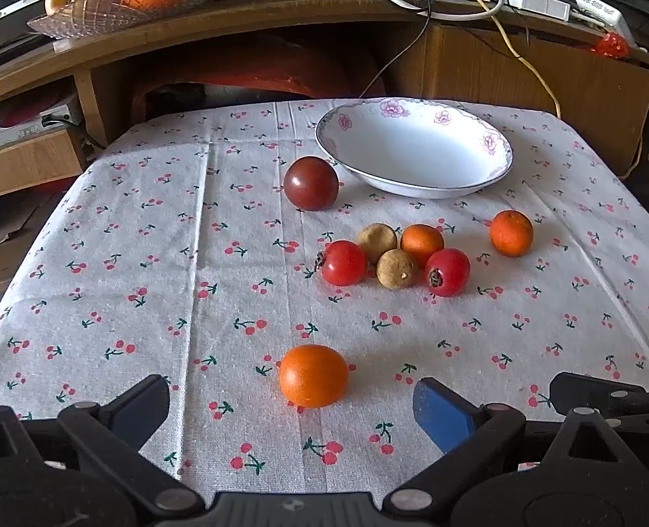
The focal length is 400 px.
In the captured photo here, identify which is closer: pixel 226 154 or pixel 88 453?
pixel 88 453

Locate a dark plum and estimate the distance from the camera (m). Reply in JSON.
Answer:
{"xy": [310, 182], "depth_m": 0.293}

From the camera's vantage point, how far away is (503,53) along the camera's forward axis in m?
0.397

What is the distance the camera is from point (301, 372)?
18.2cm

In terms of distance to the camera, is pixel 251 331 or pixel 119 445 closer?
pixel 119 445

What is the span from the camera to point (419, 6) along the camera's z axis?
14.97 inches

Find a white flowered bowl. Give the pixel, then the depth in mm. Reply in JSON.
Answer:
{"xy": [414, 151], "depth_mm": 381}

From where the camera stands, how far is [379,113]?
16.23 inches

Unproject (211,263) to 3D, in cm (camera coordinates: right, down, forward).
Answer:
(-7.8, 0.0, 26.8)

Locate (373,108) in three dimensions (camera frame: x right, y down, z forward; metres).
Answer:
(0.055, -0.169, 0.411)

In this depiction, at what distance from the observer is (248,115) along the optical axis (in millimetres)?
440

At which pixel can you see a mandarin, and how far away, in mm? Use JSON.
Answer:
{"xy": [512, 233], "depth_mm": 266}

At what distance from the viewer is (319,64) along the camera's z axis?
492 millimetres

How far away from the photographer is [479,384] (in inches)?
8.04

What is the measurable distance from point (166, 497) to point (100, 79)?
46.5cm

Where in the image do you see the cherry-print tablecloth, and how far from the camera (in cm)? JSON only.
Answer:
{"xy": [129, 291], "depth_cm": 24.4}

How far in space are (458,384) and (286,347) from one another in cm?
9.9

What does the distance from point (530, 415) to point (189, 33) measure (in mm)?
426

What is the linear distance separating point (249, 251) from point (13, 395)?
0.618 ft

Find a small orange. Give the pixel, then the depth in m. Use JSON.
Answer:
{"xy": [422, 243], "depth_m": 0.259}

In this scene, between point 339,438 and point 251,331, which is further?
point 251,331

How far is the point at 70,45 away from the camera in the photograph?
31.7cm
